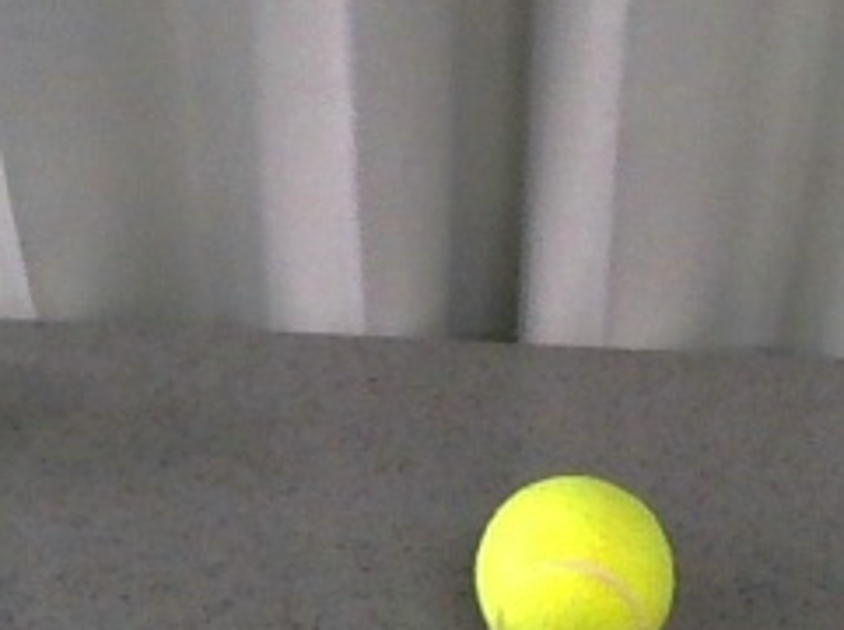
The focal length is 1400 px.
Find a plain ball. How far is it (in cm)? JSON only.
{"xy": [576, 572], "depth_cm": 45.4}
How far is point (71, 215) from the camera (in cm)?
67.0
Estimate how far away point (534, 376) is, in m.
0.664
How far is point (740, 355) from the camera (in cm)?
68.7
